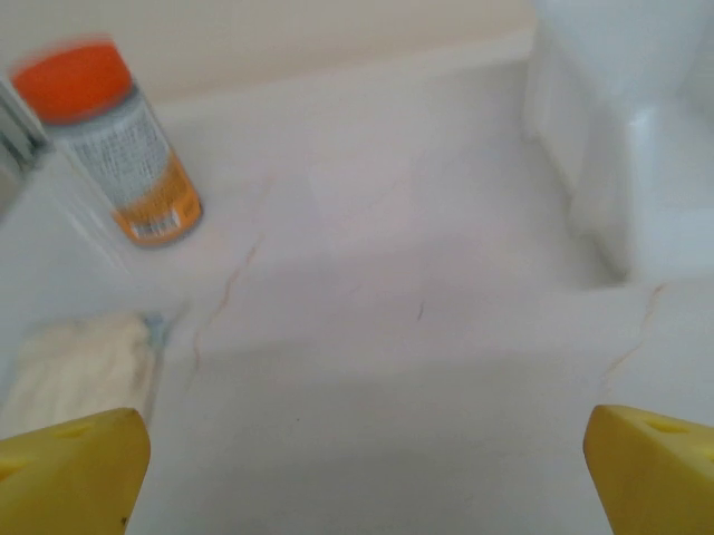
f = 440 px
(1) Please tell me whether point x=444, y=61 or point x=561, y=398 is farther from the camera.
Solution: Point x=444, y=61.
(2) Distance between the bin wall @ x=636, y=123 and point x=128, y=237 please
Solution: 0.278 meters.
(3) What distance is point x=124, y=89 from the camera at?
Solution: 0.224 meters.
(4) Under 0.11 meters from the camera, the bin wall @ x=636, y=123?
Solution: No.
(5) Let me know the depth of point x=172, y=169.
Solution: 0.263 meters.
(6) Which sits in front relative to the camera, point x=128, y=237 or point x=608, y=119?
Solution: Point x=608, y=119.
